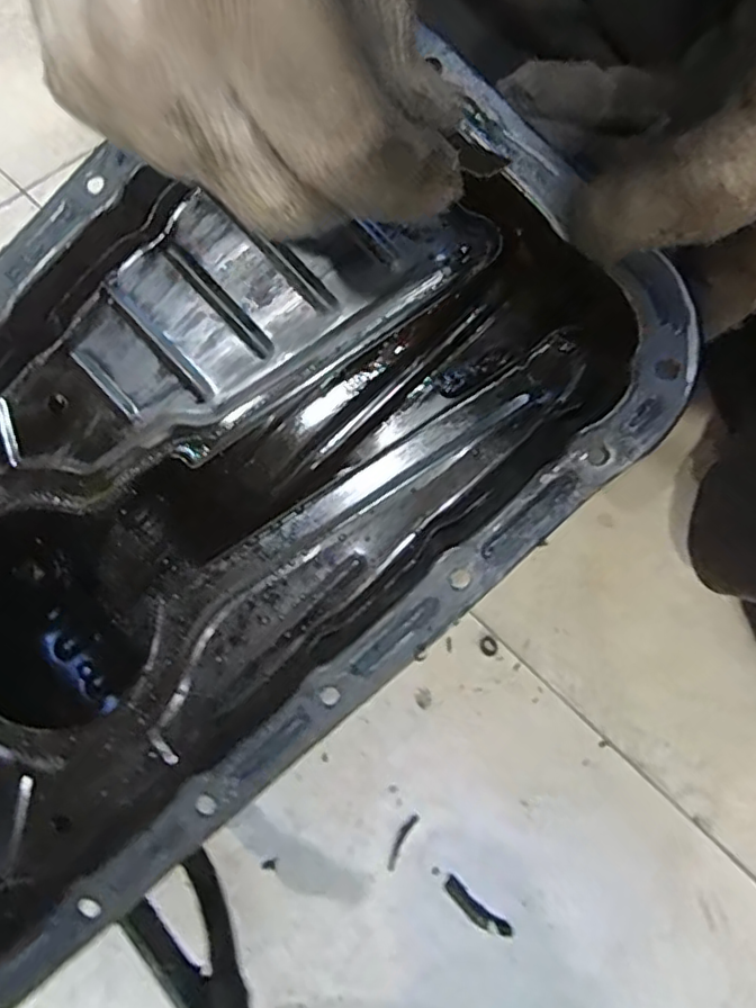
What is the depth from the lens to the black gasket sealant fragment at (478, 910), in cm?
35.5
